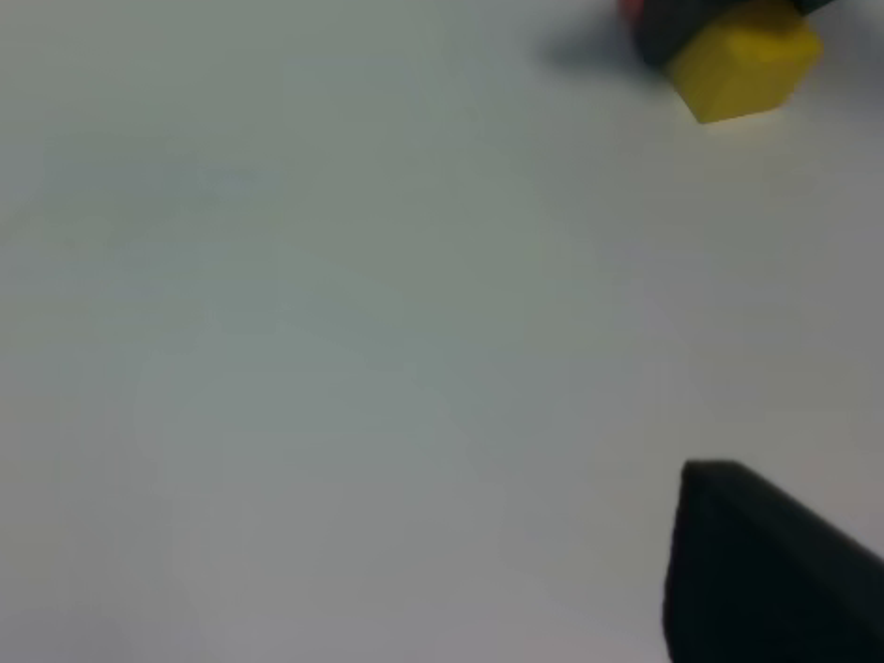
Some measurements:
**Question:** If you want to line up with the yellow block @ (747, 61), is it a left or a right move?
**Answer:** right

**Question:** What is the projected distance from the fingertips to the yellow block @ (747, 61) along the approach direction (inches)? Digits only.
**Answer:** 12.6

